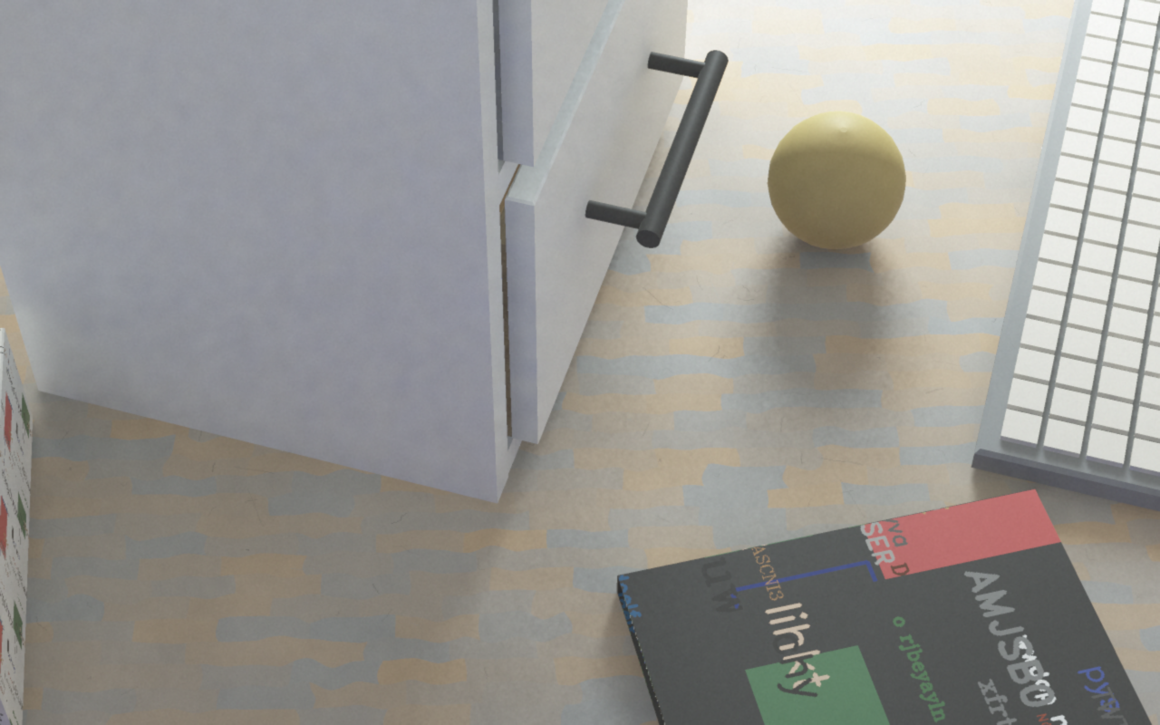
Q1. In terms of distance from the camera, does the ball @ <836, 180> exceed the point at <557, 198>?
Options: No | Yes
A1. Yes

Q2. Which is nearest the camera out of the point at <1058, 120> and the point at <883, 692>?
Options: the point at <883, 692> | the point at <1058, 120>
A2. the point at <883, 692>

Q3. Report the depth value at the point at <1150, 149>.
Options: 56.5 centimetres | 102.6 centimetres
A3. 102.6 centimetres

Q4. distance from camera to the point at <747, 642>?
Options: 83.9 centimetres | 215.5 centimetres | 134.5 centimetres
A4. 83.9 centimetres

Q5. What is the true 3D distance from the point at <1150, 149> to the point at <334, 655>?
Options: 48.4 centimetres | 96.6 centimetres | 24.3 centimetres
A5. 48.4 centimetres

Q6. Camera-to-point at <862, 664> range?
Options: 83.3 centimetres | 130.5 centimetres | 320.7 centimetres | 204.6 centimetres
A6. 83.3 centimetres

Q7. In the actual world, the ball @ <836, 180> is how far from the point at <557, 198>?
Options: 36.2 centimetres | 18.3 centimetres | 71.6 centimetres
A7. 18.3 centimetres

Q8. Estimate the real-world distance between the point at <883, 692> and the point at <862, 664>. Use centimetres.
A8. 1.5 centimetres

